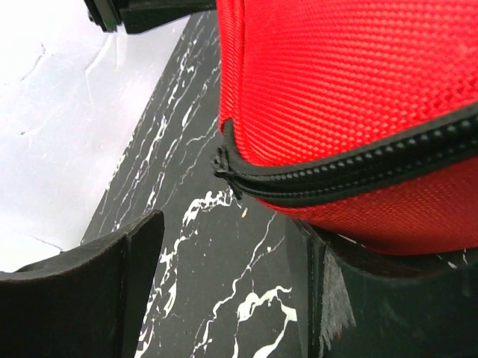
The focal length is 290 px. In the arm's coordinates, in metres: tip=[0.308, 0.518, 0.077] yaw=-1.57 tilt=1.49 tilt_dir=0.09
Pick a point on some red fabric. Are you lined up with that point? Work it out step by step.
Red fabric: pixel (364, 67)
Where the gripper would land if it went straight down: (285, 239)
Error right in the picture: about 0.092 m
Error up in the picture: about -0.010 m, after correcting for the viewing angle (in raw pixels, the point is above the landing spot)
Picture right, in the arm's axes = (cos(yaw), sin(yaw)) = (cos(-1.57), sin(-1.57)) = (0.001, -1.000)
Picture up, in the arm's axes = (-sin(yaw), cos(yaw)) = (1.000, 0.001)
Move = error right * picture right + error up * picture up = 0.092 * (0.001, -1.000) + (-0.010) * (1.000, 0.001) = (-0.010, -0.092) m
Goal = tip + move = (0.308, 0.518) + (-0.010, -0.092) = (0.298, 0.426) m
Length of the move = sqrt((-0.010)^2 + (-0.092)^2) = 0.093 m
Lined up (within 0.02 m)? 0.093 >= 0.02, so no
